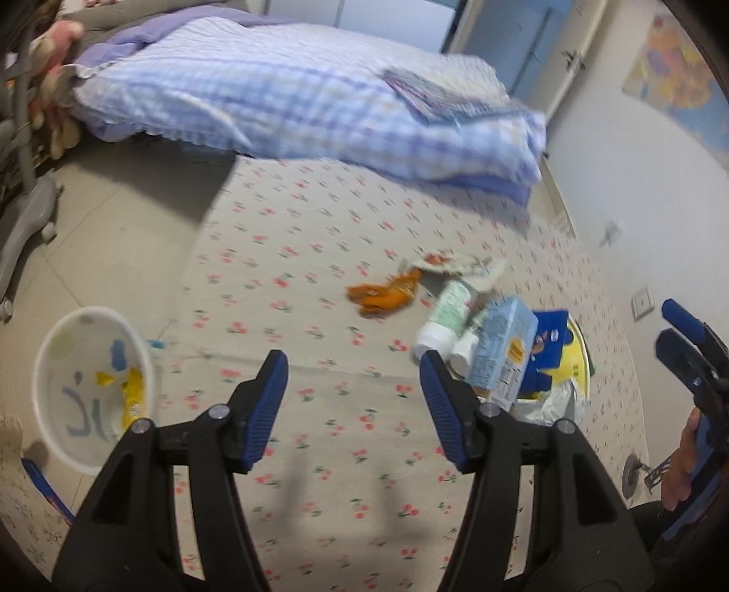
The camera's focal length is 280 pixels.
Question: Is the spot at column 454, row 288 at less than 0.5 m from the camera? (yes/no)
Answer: yes

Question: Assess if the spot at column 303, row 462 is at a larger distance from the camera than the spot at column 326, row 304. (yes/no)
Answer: no

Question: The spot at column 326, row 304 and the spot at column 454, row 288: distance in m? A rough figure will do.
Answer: I'd say 0.13 m.

